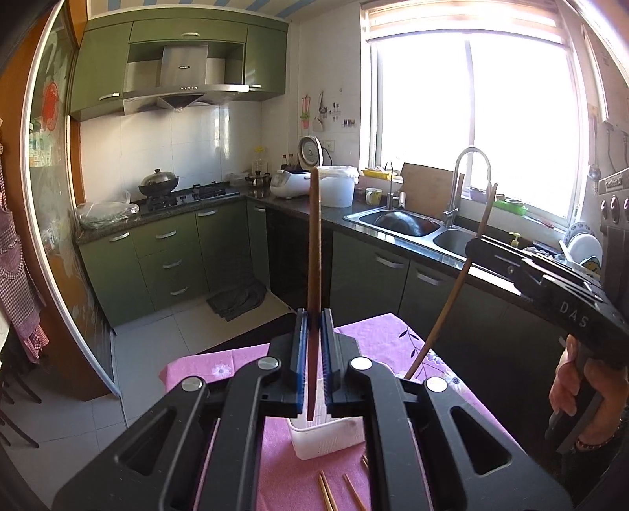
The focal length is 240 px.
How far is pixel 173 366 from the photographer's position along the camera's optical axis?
43.9 cm

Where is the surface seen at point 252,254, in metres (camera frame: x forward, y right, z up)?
(1.897, -0.476, 0.029)

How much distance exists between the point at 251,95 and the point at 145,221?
135.5 cm

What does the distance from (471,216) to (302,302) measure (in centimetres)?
114.1

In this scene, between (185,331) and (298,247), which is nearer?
(298,247)

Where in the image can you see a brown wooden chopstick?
[315, 243]

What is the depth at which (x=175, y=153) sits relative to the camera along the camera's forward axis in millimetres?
1681

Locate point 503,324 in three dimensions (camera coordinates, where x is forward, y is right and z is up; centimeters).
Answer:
(59.0, 63.0, -22.1)

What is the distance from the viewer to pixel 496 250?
5.07 inches

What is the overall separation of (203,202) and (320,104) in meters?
1.149

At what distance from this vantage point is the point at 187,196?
1593mm

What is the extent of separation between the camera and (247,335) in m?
1.527

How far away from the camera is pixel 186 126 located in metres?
1.649

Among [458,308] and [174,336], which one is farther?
[174,336]

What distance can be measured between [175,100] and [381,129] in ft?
5.025

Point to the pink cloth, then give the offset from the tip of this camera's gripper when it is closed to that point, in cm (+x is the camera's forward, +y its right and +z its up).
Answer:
(219, 361), offset (34.1, -20.4, -19.5)

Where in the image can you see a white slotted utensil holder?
(328, 438)

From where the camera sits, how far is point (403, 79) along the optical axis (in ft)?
3.955

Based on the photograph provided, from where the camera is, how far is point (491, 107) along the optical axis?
0.860 m

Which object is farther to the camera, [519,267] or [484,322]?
[484,322]
